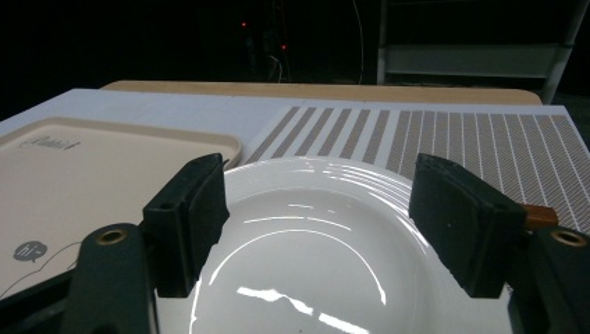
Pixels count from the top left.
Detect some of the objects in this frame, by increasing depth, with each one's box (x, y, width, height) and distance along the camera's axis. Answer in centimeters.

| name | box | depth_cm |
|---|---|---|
| white plate | [159, 157, 350, 177] | 20.2 |
| striped gray placemat | [245, 107, 345, 127] | 25.4 |
| beige tray | [0, 118, 241, 180] | 32.4 |

